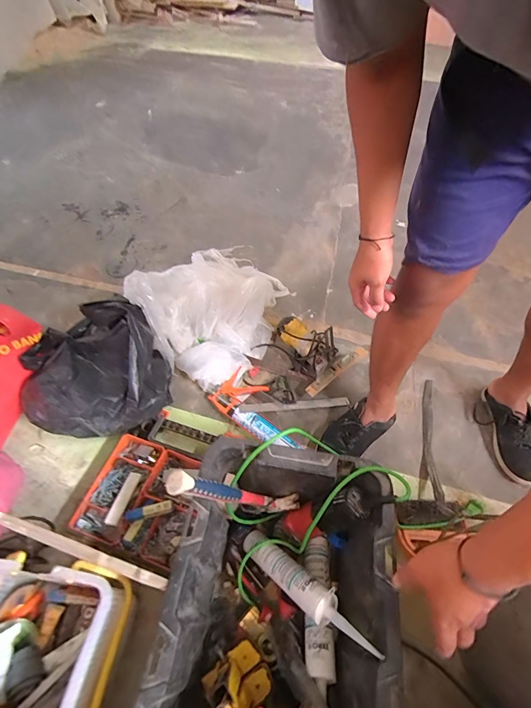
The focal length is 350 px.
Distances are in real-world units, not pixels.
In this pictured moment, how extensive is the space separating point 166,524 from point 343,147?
1.709m

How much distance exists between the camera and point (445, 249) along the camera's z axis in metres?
0.515

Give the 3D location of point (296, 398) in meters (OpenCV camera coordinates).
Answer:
(0.083, 0.121, 0.949)

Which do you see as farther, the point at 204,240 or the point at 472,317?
the point at 204,240

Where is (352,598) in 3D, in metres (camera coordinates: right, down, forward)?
(0.152, 0.428, 0.611)

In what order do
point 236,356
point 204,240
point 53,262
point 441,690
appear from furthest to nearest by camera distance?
point 204,240 > point 53,262 > point 236,356 > point 441,690

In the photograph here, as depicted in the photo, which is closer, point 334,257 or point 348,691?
point 348,691

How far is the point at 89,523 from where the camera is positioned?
0.736m

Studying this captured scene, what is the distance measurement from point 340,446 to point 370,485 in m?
0.179

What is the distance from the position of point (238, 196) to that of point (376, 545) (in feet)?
4.969

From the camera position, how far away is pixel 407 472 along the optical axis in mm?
858

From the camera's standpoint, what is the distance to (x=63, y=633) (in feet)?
2.090

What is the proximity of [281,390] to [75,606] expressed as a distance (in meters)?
0.625

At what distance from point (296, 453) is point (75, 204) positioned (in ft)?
4.749

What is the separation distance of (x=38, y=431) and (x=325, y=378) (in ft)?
2.491

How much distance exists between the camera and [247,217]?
1.565 metres

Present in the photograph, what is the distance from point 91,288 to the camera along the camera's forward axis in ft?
4.057

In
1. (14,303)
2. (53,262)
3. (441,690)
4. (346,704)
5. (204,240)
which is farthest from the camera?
(204,240)

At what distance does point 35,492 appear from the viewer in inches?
31.60

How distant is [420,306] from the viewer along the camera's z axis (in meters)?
0.595

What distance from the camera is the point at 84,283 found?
1228 millimetres

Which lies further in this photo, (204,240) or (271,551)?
(204,240)

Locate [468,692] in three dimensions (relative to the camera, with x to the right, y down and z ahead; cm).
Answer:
(36.7, 61.2, 63.1)
